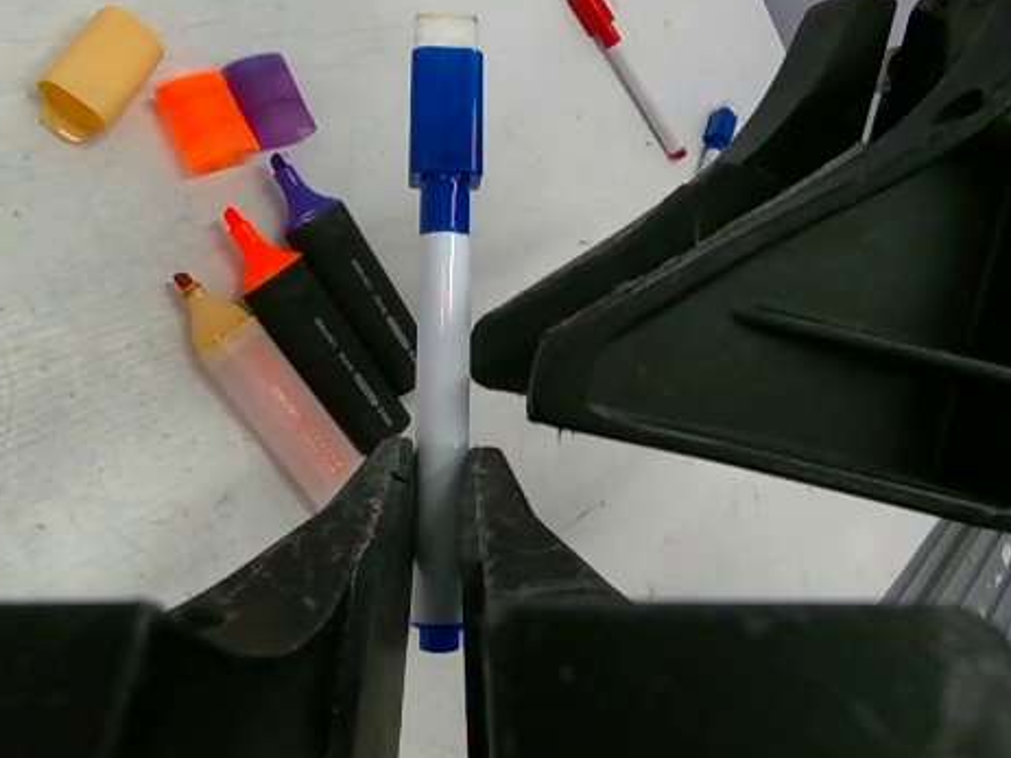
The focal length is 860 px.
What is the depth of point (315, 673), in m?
0.064
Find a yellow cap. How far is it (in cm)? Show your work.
Pixel: (112, 55)
Opposite edges: (54, 129), (140, 22)
Size in the image = √((140 − 54)² + (129 − 22)²) = 137 px
Actual size ≈ 4.5 cm
Depth = focal length × actual size ÷ size in the image = 860 × 4.5 ÷ 137 = 28.2 cm
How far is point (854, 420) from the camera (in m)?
0.140
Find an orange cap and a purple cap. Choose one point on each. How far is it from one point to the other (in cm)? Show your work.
Orange cap: pixel (210, 132), depth ≈ 29.4 cm
Purple cap: pixel (274, 108), depth ≈ 31.0 cm
Difference in the image plane ≈ 2.2 cm
Depth difference = 31.0 − 29.4 = 1.6 cm
Total distance = √(difference in the image plane² + depth difference²) = √(2.2² + 1.6²) = 2.7 cm
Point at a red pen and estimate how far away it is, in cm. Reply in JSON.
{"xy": [588, 5], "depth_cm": 44.3}
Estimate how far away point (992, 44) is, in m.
0.135
